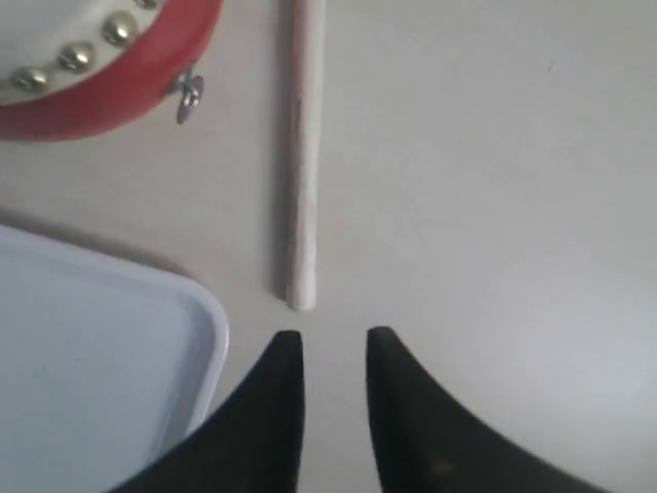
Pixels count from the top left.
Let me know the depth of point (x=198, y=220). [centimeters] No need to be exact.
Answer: 24 centimeters.
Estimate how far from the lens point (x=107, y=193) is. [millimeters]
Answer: 236 millimeters.
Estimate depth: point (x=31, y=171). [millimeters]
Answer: 230 millimeters.
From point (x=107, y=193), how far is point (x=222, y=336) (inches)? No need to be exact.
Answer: 3 inches.
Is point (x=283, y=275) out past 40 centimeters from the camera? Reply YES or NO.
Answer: NO.
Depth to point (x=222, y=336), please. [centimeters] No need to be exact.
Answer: 25 centimeters.
